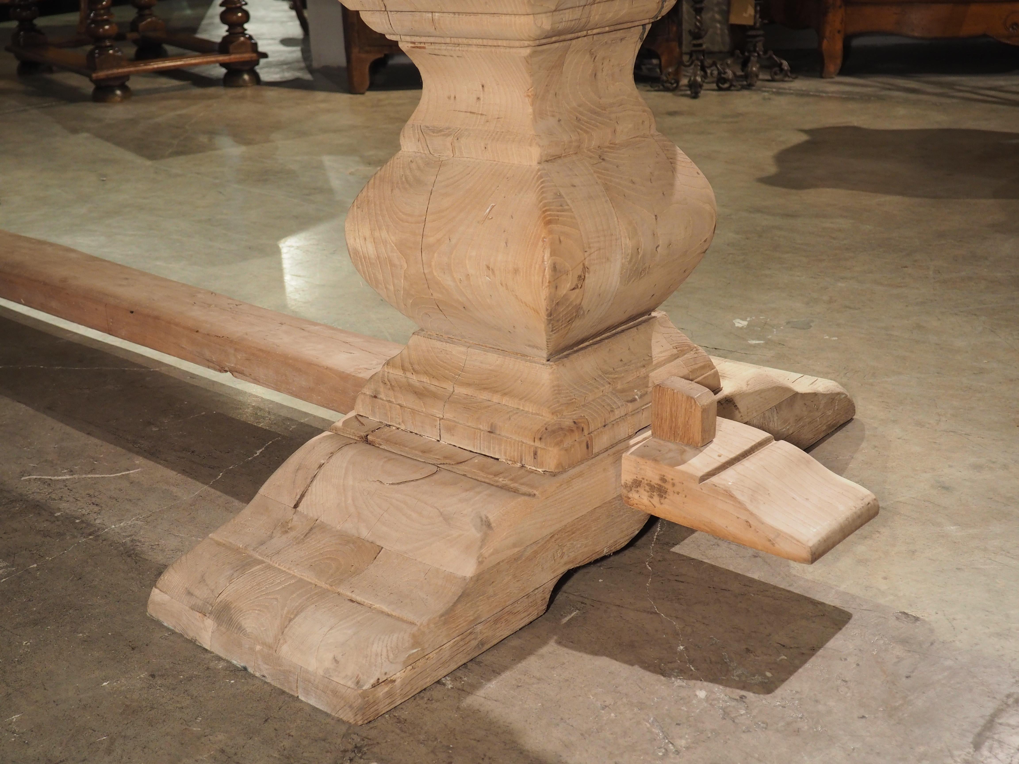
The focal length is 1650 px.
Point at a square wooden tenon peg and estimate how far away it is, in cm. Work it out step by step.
Pixel: (683, 411)
Edges: (655, 385), (712, 439)
Apparent size = √((712 - 655)² + (439 - 385)²) = 79 px
True size ≈ 6.5 cm
Depth = focal length · true size / apparent size = 1650 · 6.5 / 79 = 135.8 cm
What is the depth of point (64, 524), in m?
1.623
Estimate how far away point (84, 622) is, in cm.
144.6
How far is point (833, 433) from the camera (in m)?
1.739
